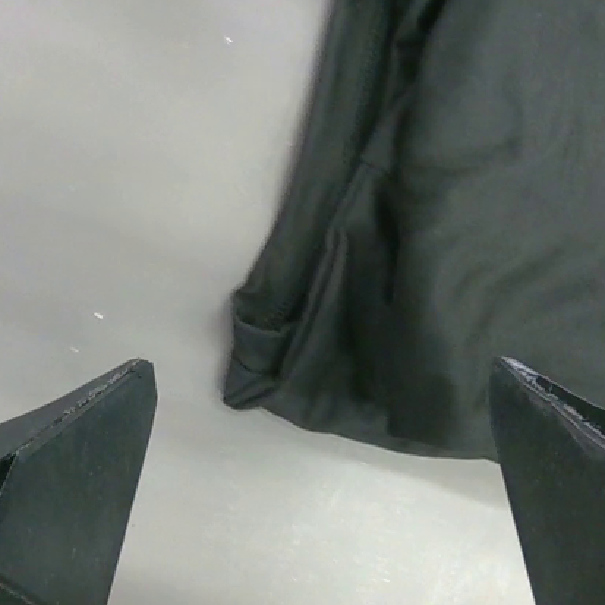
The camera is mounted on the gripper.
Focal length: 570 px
the black cloth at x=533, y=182 depth from viewpoint = 195 mm
lateral move to align with the black cloth = right by 73 mm
